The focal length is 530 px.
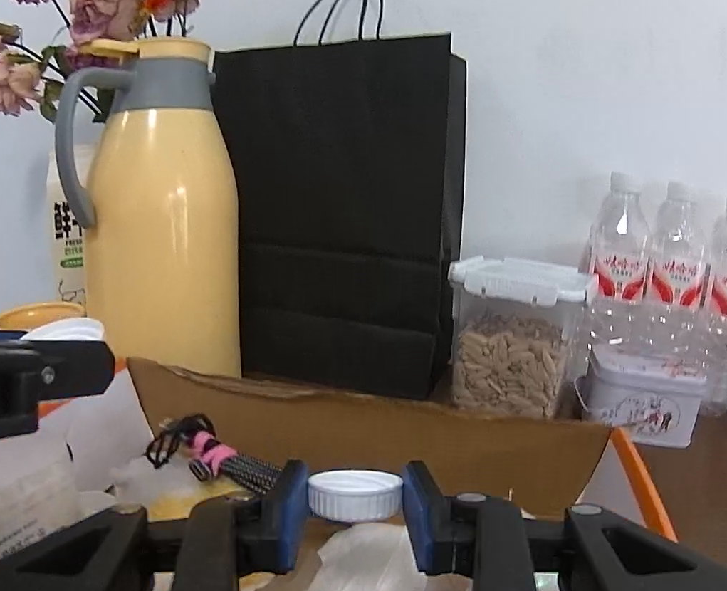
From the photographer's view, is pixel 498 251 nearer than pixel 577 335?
No

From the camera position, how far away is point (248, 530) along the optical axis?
0.291ft

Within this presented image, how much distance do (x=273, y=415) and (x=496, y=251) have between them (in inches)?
12.75

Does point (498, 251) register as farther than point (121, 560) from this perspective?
Yes

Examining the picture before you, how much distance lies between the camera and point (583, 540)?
75mm

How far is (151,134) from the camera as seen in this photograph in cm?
37.6

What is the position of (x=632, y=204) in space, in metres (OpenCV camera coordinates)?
(0.261, -0.093, 0.465)

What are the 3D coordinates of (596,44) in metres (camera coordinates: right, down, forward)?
(0.239, -0.265, 0.467)

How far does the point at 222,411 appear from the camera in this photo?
33.1cm

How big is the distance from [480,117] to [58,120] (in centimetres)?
39.8

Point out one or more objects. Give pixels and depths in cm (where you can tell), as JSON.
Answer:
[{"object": "pink-and-black braided cord", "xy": [213, 455]}, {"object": "smaller white cap", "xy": [355, 494], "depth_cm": 11.8}]

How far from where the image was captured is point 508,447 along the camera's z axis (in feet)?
0.954

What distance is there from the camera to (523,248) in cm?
53.8

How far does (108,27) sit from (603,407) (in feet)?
1.837

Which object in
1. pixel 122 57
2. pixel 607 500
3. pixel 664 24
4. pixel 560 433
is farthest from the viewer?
pixel 664 24

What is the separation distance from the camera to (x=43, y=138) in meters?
0.716

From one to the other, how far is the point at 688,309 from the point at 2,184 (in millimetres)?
1023

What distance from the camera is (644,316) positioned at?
460mm
